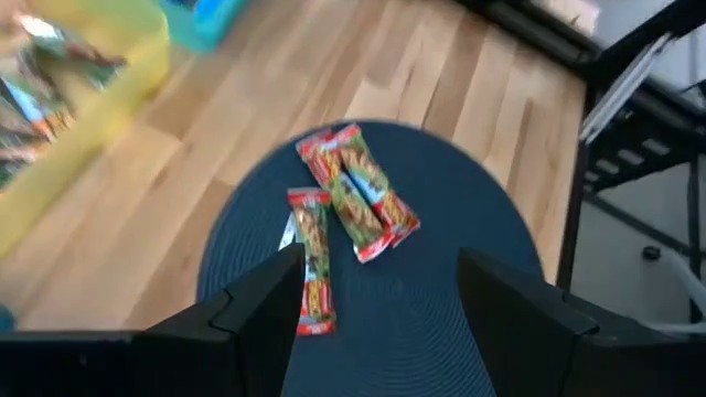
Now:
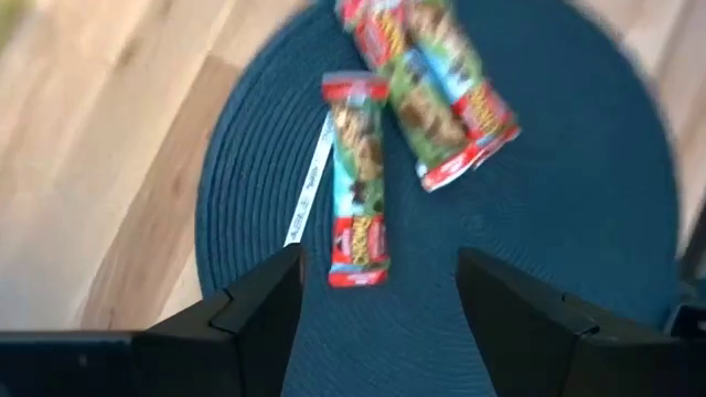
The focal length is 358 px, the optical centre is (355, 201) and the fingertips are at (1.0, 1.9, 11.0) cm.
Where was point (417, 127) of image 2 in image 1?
[351, 221]
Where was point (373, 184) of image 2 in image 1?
[322, 258]
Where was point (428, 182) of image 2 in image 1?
[360, 257]
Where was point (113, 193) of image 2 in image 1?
[140, 268]
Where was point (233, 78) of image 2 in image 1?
[229, 192]
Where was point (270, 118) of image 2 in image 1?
[253, 217]
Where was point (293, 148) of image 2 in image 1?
[268, 236]
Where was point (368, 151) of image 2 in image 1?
[318, 236]
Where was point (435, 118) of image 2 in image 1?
[362, 215]
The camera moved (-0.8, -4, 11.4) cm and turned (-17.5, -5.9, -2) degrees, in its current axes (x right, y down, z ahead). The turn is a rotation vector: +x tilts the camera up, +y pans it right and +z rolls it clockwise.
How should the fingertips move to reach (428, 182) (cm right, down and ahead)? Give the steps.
In image 1: (360, 257)
Lens distortion: small
Corrected for the turn = (360, 257) rotated by (17.5, 5.9, 2) degrees = (397, 148)
Parallax in y = 148 - 182 = -34 px
Pixels from centre = 148 - 201 = -53 px
Depth = (focal length * move down - pixels from centre * move ahead) / parallax = (358 * (-4) - (-53) * 11.4) / (-34) = (-1432 - (-604.2)) / (-34) = -827.8 / (-34) = 24.3 cm
Right of the camera = (x - centre x) * depth / focal length = (428 - 355) * 24.3 / 358 = 5.0 cm
Down from the camera = (y - centre y) * depth / focal length = (182 - 201) * 24.3 / 358 = -1.3 cm
Offset = (right, down, depth) - fingertips = (5.0, -1.3, 24.3) - (1.0, 1.9, 11.0) = (4.0, -3.2, 13.3) cm
Would the fingertips close on that exact spot? no
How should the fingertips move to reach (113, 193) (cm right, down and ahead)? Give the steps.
In image 1: (140, 268)
Lens distortion: small
Corrected for the turn = (140, 268) rotated by (17.5, 5.9, 2) degrees = (189, 150)
Parallax in x = 189 - 113 = 76 px
Pixels from centre = 189 - 355 = -166 px
Depth = (focal length * move right - pixels from centre * move ahead) / parallax = (358 * (-0.8) - (-166) * 11.4) / 76 = (-286.4 - (-1892.4)) / 76 = 1606 / 76 = 21.1 cm
Right of the camera = (x - centre x) * depth / focal length = (113 - 355) * 21.1 / 358 = -14.3 cm
Down from the camera = (y - centre y) * depth / focal length = (193 - 201) * 21.1 / 358 = -0.5 cm
Offset = (right, down, depth) - fingertips = (-14.3, -0.5, 21.1) - (1.0, 1.9, 11.0) = (-15.3, -2.4, 10.1) cm
Would the fingertips close on that exact spot? no
